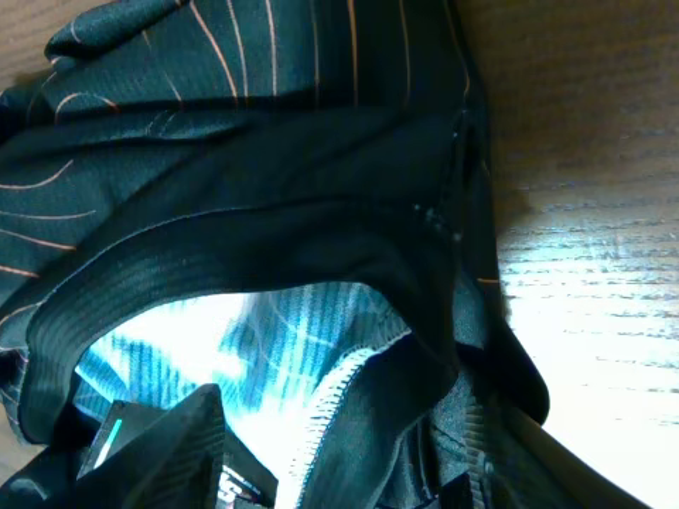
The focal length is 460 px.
Input: How much distance separates the camera from the spot at pixel x=149, y=159, in centimeters? Digits only.
Output: 9.6
Input: Which has more distance from the camera: the spot at pixel x=280, y=273 or the spot at pixel x=62, y=375?
Output: spot at pixel x=62, y=375
Input: Identify whichever of the spot at pixel x=545, y=184 and the spot at pixel x=326, y=151 lies farther from the camera.
Output: spot at pixel x=545, y=184
